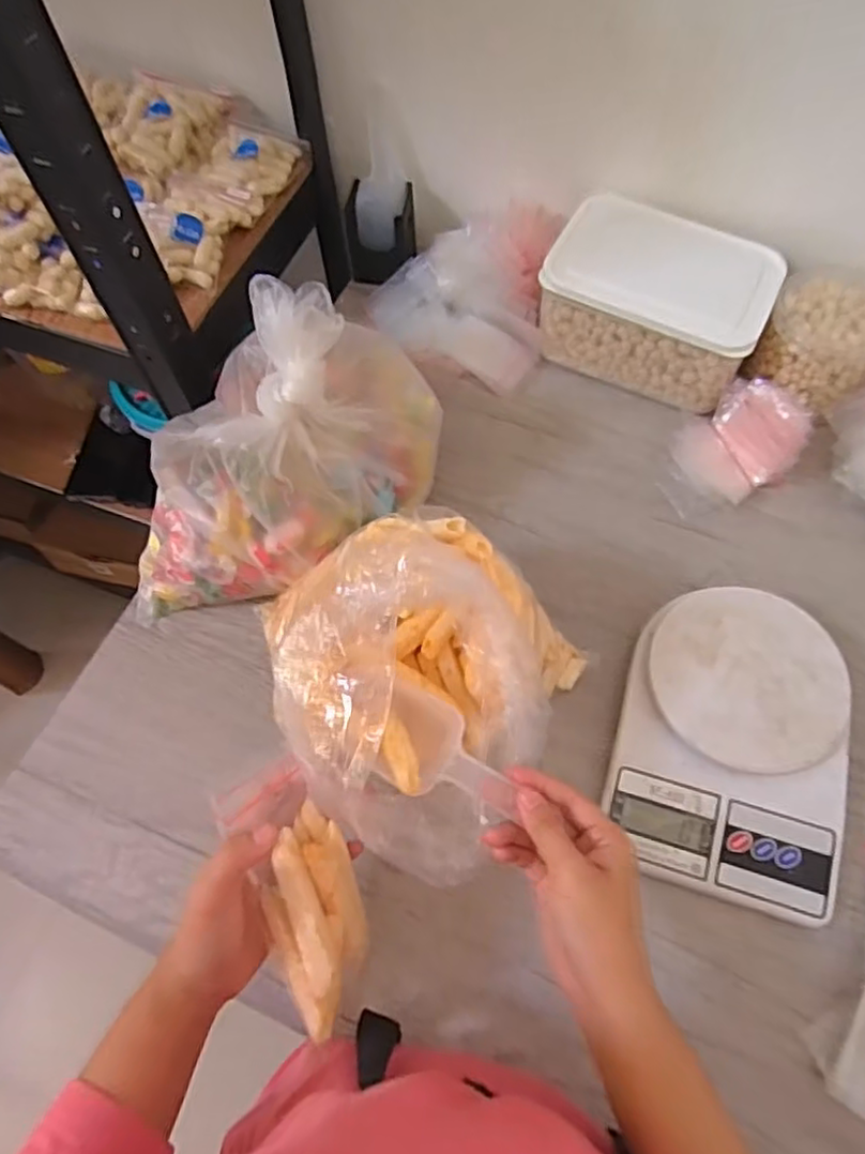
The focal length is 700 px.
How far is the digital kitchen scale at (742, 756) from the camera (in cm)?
47.5
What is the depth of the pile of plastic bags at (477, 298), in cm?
66.1
